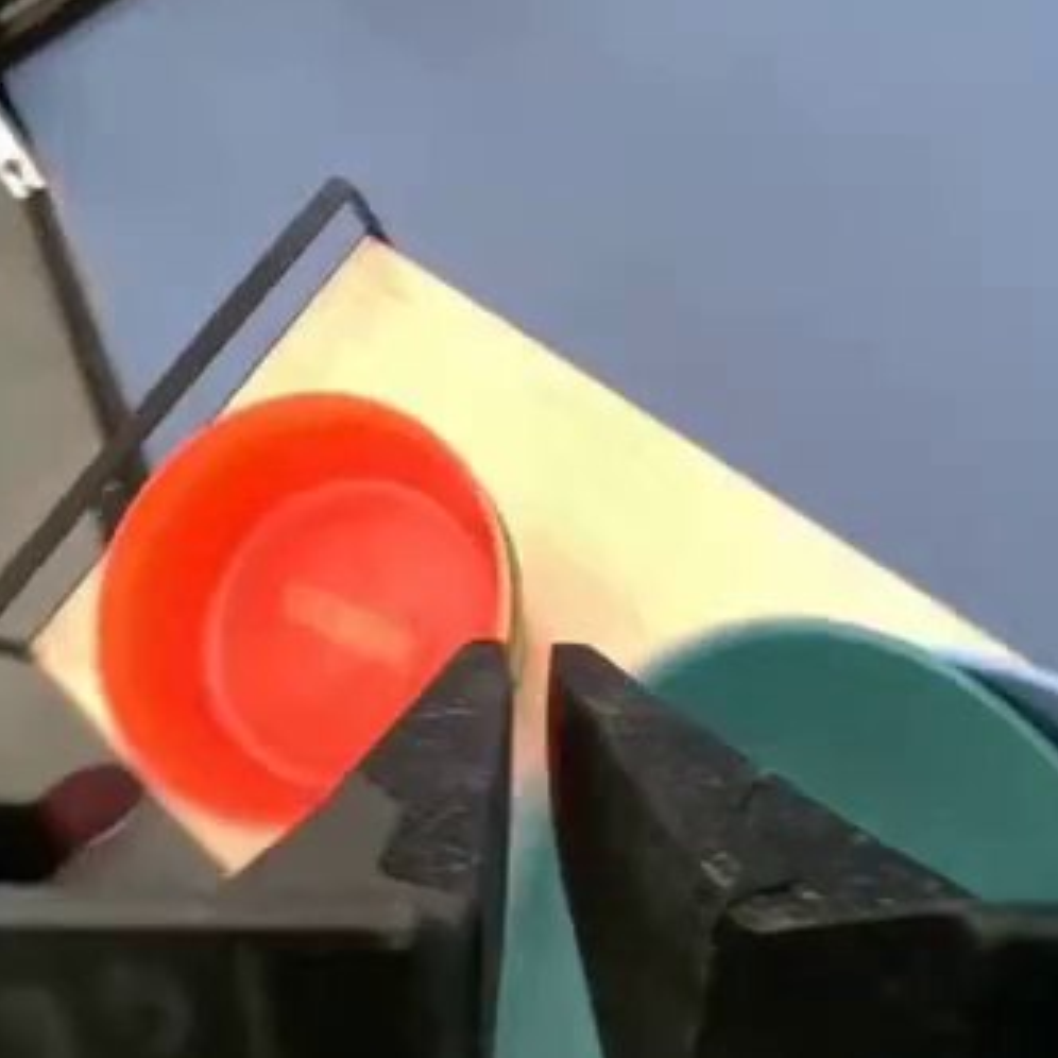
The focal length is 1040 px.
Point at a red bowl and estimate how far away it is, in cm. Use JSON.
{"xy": [301, 613], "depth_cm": 31.2}
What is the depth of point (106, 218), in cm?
62.4
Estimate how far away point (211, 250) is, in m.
0.589
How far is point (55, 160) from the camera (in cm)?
65.3
